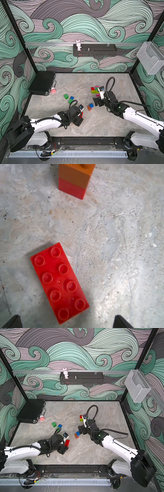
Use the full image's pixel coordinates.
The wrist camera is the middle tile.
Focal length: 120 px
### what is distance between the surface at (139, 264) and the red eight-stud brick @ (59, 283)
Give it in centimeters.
roughly 9.4 centimeters

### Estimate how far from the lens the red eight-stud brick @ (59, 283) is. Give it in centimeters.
The depth is 10.8 centimeters.

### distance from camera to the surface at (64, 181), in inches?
The camera is 4.9 inches from the surface at (64, 181).

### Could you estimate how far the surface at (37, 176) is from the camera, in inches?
Maybe 5.5 inches.

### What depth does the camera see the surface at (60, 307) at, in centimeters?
Depth: 10.5 centimeters.

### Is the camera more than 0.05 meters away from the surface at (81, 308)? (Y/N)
Y

